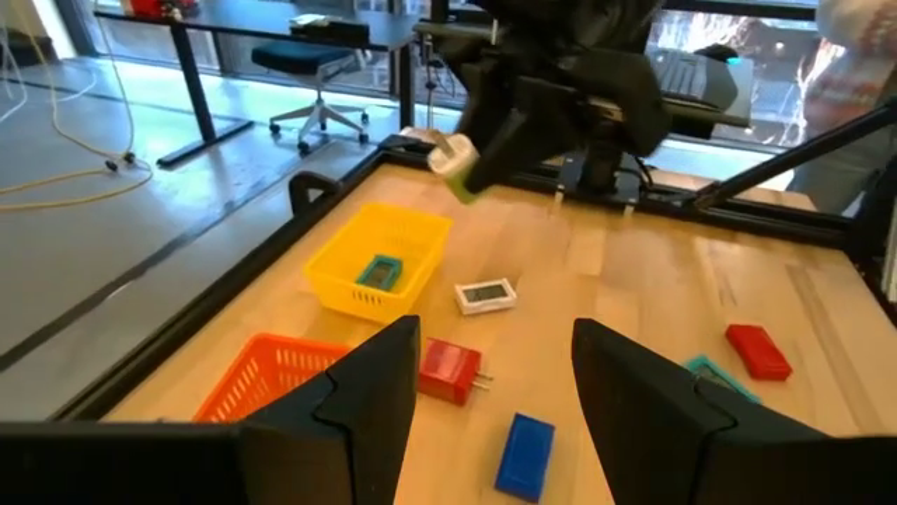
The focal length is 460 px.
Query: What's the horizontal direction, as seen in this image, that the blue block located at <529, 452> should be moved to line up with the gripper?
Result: left
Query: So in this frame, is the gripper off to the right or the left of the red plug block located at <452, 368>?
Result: right
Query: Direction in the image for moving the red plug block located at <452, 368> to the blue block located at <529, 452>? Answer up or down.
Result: down
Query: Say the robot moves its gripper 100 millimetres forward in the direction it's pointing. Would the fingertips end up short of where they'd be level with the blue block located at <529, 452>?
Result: yes
